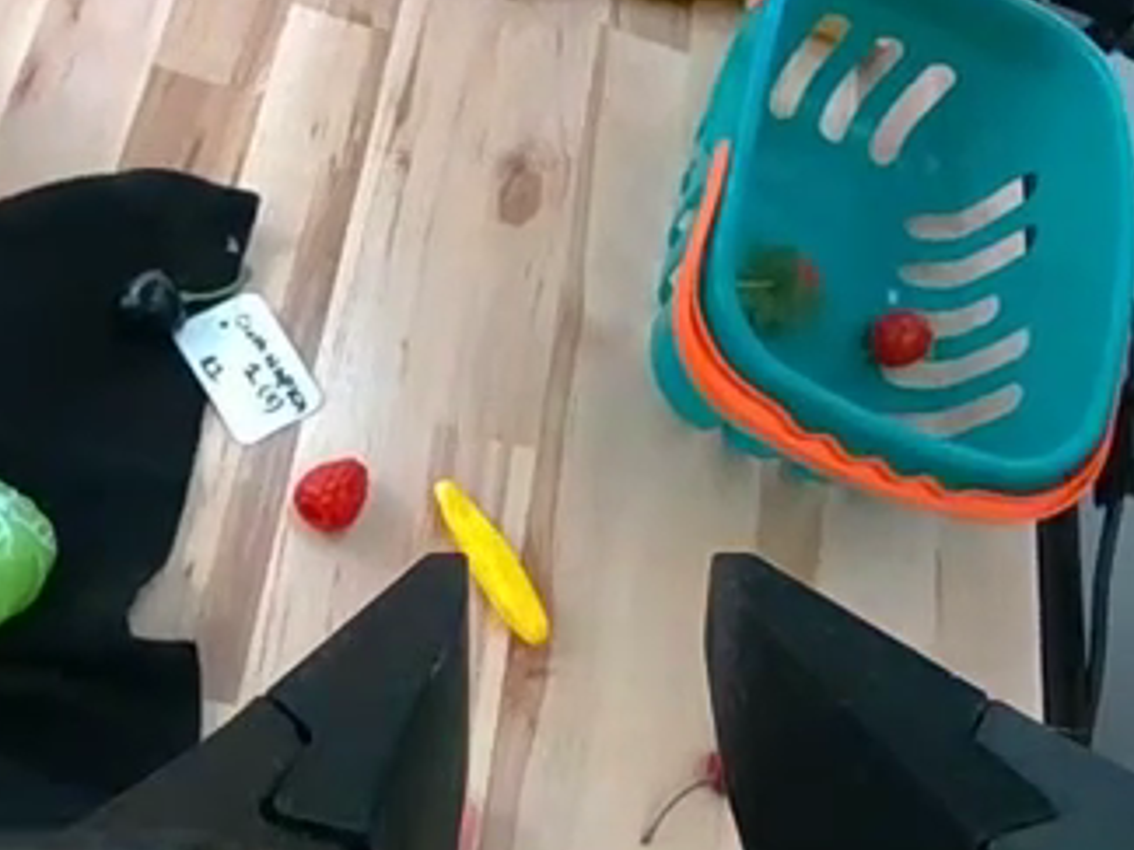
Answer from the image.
Question: Is the white tag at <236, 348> too wide to fit between gripper fingers opened all the way to 2 cm? (yes/no)
Answer: Yes

Question: Looking through the camera, how would the white tag at <236, 348> have to move, left/right, up/down and forward/back, to end up at the red berry at <337, 480>? No need to be exact.
Answer: Right by 4 cm / down by 5 cm / back by 2 cm

